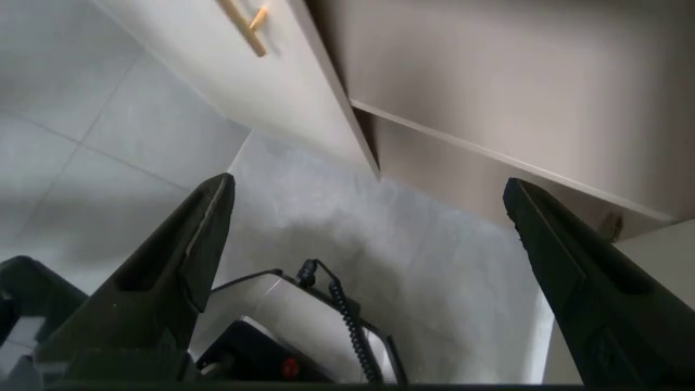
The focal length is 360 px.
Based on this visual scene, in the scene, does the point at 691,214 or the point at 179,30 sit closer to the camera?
the point at 691,214

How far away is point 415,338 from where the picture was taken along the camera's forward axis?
72.3cm

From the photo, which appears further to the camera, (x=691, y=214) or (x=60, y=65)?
(x=60, y=65)

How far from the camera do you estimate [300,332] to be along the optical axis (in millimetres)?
695

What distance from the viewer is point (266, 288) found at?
74.8 cm

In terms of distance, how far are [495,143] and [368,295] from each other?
458 millimetres

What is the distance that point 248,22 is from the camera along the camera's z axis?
34.8 cm

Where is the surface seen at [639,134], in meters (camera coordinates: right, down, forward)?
(0.323, -0.066, 0.387)

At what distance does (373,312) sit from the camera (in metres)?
0.76

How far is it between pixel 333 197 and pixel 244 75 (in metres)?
0.38

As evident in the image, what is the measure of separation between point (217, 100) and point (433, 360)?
69.5 centimetres

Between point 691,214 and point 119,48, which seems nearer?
point 691,214

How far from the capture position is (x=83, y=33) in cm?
57.5

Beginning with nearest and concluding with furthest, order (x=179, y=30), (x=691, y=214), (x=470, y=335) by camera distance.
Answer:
1. (x=691, y=214)
2. (x=179, y=30)
3. (x=470, y=335)

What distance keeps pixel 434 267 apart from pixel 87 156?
0.71 metres

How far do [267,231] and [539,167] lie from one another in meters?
0.63

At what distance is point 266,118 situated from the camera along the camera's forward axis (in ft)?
2.27

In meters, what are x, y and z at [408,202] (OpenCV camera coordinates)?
(0.137, 0.019, 0.777)

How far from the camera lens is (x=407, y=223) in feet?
2.53

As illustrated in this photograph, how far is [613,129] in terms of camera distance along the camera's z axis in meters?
0.40

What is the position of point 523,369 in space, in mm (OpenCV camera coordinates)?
(333, 329, 657)

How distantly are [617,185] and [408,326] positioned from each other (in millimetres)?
477

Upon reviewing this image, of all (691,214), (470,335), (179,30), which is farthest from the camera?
(470,335)
